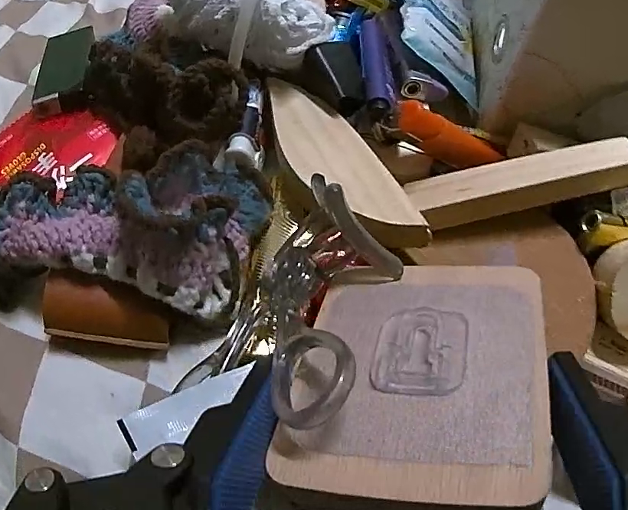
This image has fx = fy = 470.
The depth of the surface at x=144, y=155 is eighteen centimetres.
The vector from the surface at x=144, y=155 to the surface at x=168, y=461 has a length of thirteen centimetres.
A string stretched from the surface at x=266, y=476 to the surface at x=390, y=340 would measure four centimetres.
